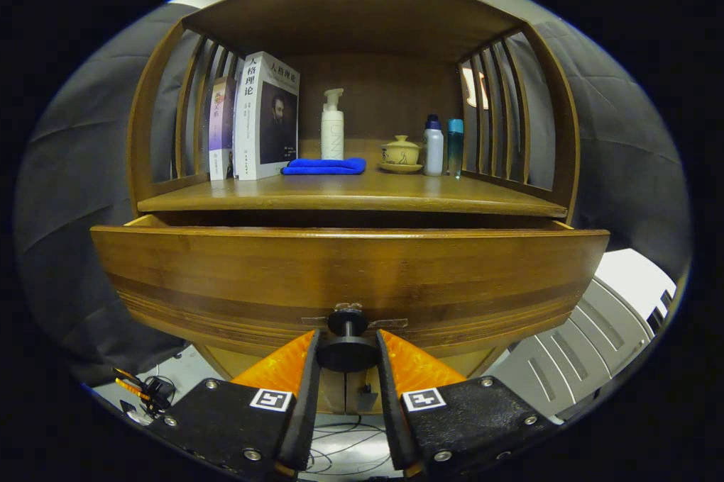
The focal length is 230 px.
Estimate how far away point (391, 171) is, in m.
0.412
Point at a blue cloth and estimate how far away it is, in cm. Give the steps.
Position in the image: (302, 167)
Edge pixels: (286, 167), (365, 166)
Apparent size = √((365 − 286)² + (167 − 166)²) = 79 px
True size ≈ 13.6 cm
Distance = focal length × true size / apparent size = 230 × 13.6 / 79 = 39.6 cm
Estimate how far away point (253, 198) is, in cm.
20.4
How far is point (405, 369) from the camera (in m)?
0.089
